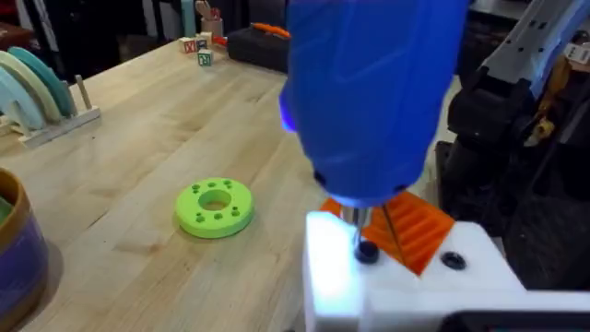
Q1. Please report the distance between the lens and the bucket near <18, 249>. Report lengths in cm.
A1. 25.4

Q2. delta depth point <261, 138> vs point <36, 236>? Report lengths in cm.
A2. 27.1

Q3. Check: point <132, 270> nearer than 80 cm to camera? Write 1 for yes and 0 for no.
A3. 1

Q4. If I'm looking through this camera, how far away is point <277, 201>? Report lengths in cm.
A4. 42.9

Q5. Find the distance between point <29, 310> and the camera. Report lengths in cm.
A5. 28.6

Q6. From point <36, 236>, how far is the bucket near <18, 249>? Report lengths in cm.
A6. 2.7

